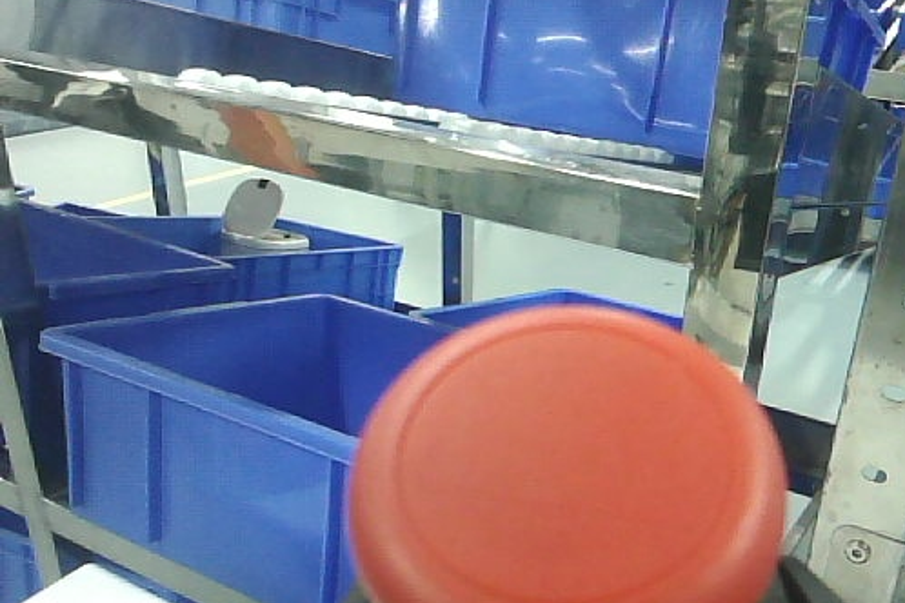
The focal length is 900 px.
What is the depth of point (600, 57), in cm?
83.7
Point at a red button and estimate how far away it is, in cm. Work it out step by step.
Pixel: (571, 482)
Edge pixels: (351, 502), (784, 502)
Size in the image = 784 − 351 = 433 px
True size ≈ 3.7 cm
Distance = focal length × true size ÷ size in the image = 900 × 3.7 ÷ 433 = 7.7 cm
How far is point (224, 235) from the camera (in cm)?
143.1
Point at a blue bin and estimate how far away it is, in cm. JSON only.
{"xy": [215, 418], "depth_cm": 67.1}
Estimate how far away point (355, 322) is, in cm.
100.8
